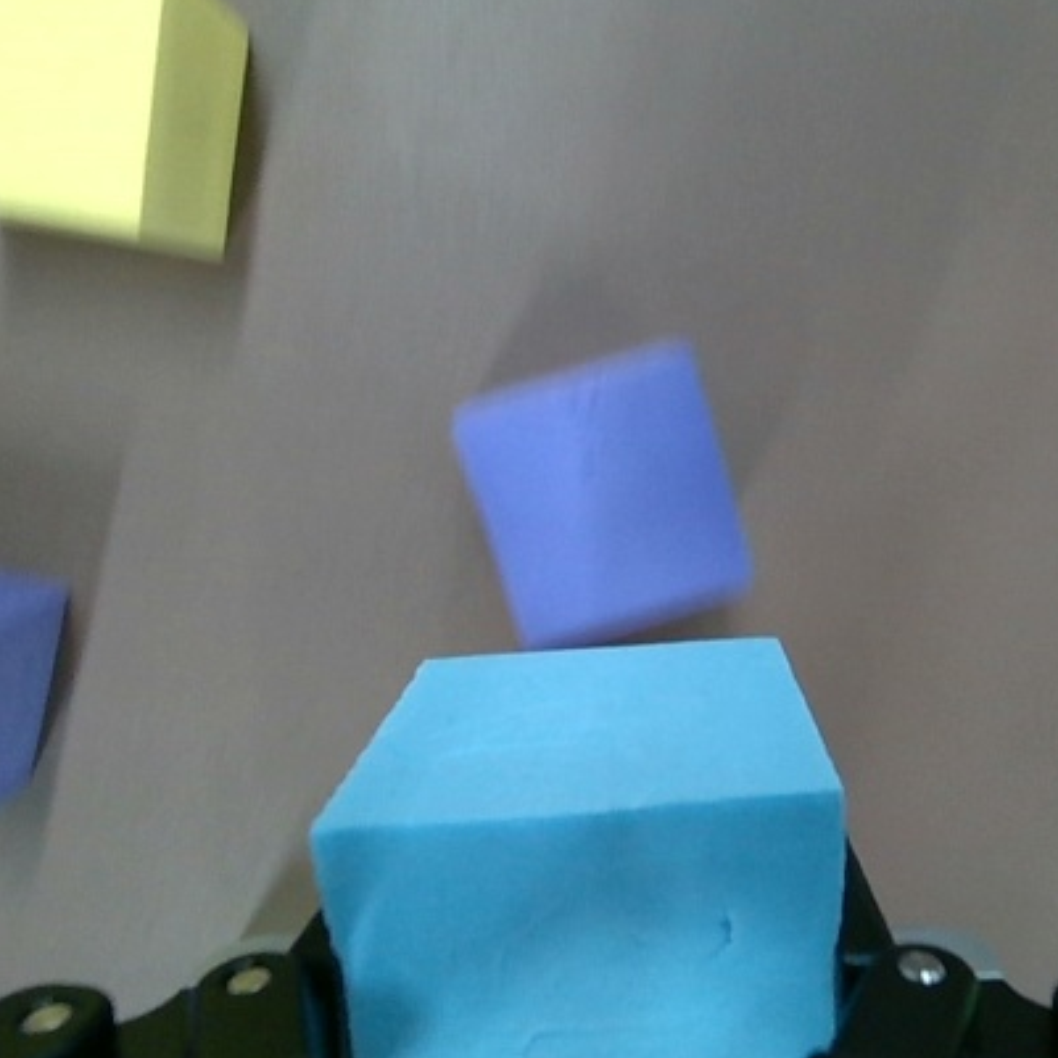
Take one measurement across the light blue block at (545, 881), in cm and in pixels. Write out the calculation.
Real size ≈ 6.0 cm
Edges: (320, 881), (840, 881)
Size in pixels = 840 − 320 = 520 px
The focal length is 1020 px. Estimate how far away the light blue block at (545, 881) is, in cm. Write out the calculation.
Distance from the camera = focal length × real size / size in pixels = 1020 × 6.0 / 520 = 11.8 cm
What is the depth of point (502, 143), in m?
0.29
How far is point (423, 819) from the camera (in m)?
0.12
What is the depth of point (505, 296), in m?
0.29
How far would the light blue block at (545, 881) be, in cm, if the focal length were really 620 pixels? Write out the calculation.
Distance from the camera = focal length × real size / size in pixels = 620 × 6.0 / 520 = 7.2 cm
